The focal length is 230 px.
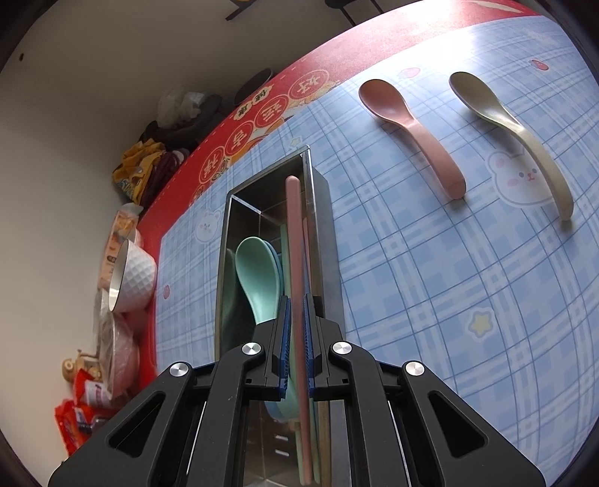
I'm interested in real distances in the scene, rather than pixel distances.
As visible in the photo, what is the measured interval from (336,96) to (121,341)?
1.685 feet

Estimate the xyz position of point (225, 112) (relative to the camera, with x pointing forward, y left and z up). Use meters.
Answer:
(0.934, 0.334, 0.652)

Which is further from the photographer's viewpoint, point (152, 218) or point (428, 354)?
point (152, 218)

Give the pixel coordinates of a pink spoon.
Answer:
[412,131]

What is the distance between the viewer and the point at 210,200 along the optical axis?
1.071 ft

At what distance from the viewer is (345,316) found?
0.15m

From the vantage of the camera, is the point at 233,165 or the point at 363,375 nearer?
the point at 363,375

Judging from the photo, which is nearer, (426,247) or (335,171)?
(426,247)

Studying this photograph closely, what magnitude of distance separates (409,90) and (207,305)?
1.051 feet

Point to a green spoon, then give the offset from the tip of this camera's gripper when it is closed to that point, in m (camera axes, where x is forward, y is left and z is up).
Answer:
(258, 277), offset (0.052, 0.030, 0.014)

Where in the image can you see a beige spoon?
(528,139)

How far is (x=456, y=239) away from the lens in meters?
0.12

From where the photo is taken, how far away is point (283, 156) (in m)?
0.25

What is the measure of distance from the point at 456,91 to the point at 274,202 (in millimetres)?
202

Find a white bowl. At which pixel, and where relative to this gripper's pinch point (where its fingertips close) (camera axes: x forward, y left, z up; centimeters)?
(133, 277), offset (19.7, 28.0, -1.3)

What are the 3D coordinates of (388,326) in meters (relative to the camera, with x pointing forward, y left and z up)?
(0.129, -0.058, -0.048)

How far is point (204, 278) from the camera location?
10.53 inches

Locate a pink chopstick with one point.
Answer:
(294, 225)

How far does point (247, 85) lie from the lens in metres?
0.87

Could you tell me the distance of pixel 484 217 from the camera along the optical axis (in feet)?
0.36

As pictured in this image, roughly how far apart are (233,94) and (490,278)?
48.28 inches

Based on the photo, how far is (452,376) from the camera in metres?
0.09

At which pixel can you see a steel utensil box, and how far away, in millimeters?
[225,240], 192 millimeters
